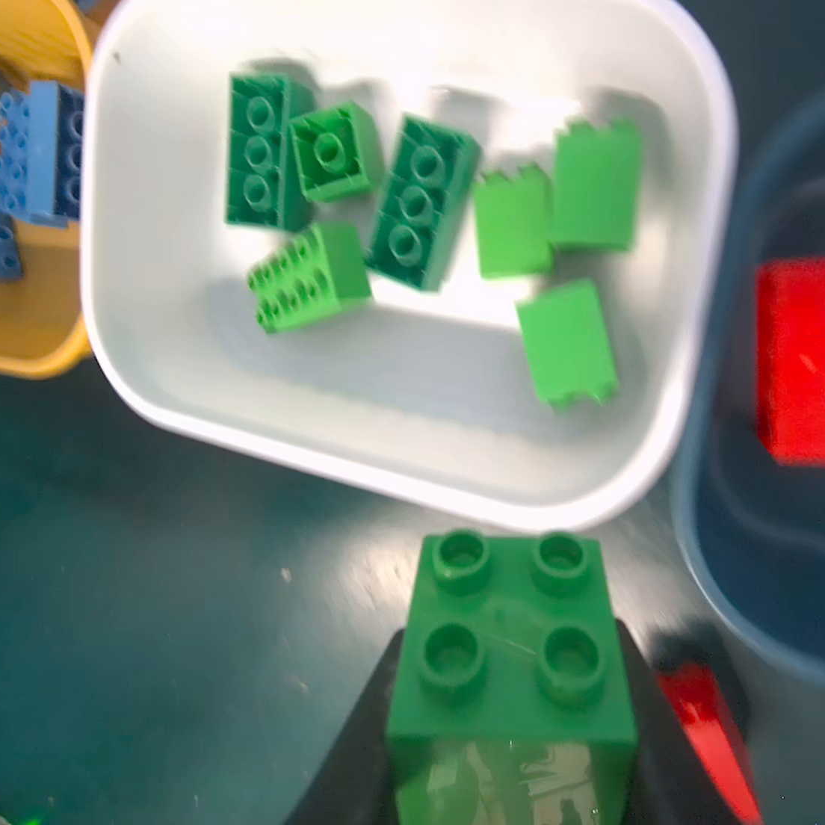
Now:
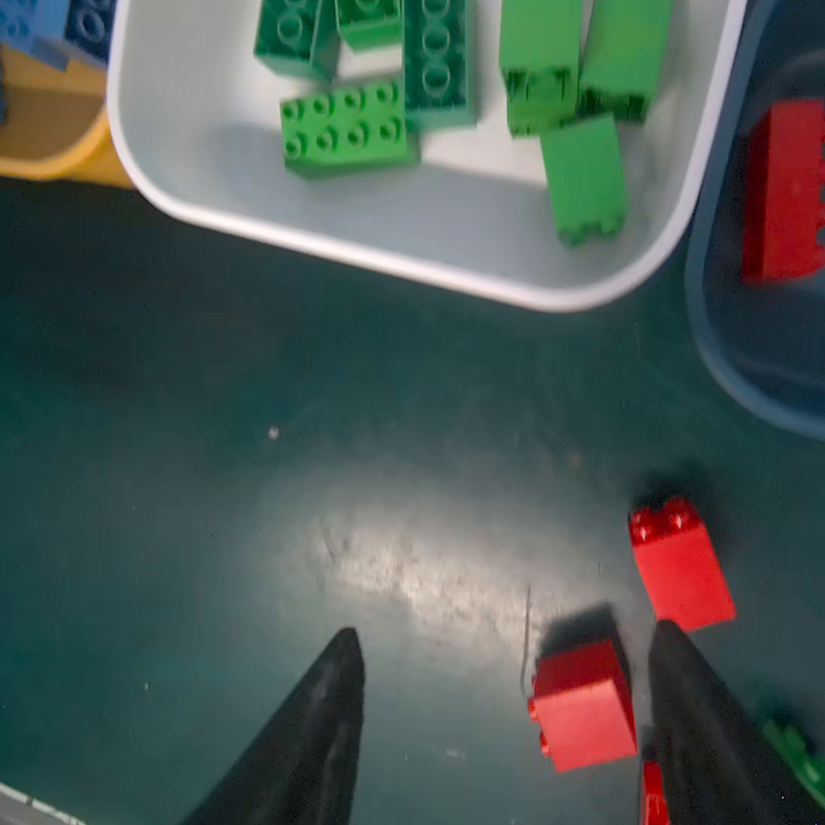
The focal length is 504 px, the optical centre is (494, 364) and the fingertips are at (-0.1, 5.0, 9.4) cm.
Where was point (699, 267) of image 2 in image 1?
[686, 490]
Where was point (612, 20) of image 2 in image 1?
[578, 173]
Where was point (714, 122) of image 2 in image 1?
[697, 331]
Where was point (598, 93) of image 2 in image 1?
[572, 245]
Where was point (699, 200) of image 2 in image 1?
[683, 419]
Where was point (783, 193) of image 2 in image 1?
[792, 366]
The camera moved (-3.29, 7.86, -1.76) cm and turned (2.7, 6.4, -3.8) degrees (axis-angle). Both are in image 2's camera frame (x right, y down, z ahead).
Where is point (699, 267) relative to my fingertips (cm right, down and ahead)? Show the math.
Same point in image 1: (686, 490)
Lens distortion: small
Without the rotation = (686, 490) rotated by (-2.7, -6.4, 3.8) degrees = (617, 521)
Disparity in y = 521 - 267 = 254 px
Pixels from centre = 521 - 364 = 157 px
Depth = (focal length * move down - pixels from centre * move ahead) / disparity = (504 * 7.86 - 157 * (-1.76)) / 254 = (3961.44 - (-276.32)) / 254 = 4237.76 / 254 = 16.7 cm
Right of the camera ~ 6.8 cm
Down from the camera ~ -3.0 cm
Offset = (right, down, depth) - fingertips = (6.8, -3.0, 16.7) - (-0.1, 5.0, 9.4) = (6.9, -8.0, 7.3) cm
Is that point where the fingertips would close? no
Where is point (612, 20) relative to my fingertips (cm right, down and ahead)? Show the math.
Same point in image 1: (578, 173)
Lens distortion: small
Without the rotation = (578, 173) rotated by (-2.7, -6.4, 3.8) degrees = (531, 206)
Disparity in y = 206 - 20 = 186 px
Pixels from centre = 206 - 364 = -158 px
Depth = (focal length * move down - pixels from centre * move ahead) / disparity = (504 * 7.86 - (-158) * (-1.76)) / 186 = (3961.44 - 278.08) / 186 = 3683.36 / 186 = 19.8 cm
Right of the camera ~ 4.6 cm
Down from the camera ~ -12.6 cm
Offset = (right, down, depth) - fingertips = (4.6, -12.6, 19.8) - (-0.1, 5.0, 9.4) = (4.7, -17.6, 10.4) cm
Is that point where the fingertips would close? no
